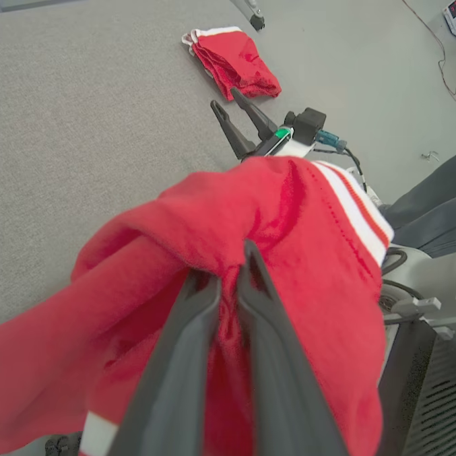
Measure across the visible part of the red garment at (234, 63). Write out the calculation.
Actual size ≈ 15.6 cm
Edge pixels: (209, 29), (258, 96)
Size in pixels = √((258 − 209)² + (96 − 29)²) = 83 px
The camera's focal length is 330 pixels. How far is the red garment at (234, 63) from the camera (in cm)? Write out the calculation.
Distance from the camera = focal length × actual size ÷ size in pixels = 330 × 15.6 ÷ 83 = 62.0 cm
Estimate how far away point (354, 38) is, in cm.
169.3
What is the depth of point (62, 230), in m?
0.408
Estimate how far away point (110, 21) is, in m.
0.543
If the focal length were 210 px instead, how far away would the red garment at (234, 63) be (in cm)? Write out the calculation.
Distance from the camera = focal length × actual size ÷ size in pixels = 210 × 15.6 ÷ 83 = 39.5 cm
